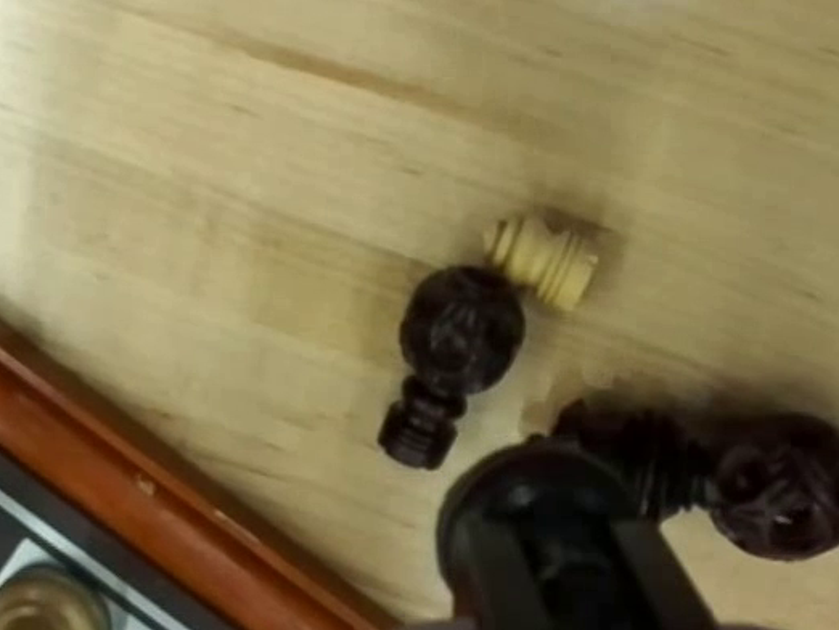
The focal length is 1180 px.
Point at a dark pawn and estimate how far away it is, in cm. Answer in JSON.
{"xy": [463, 317], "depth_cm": 24.4}
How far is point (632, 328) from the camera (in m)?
0.263
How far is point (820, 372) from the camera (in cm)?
25.9
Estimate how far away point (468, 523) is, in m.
0.169
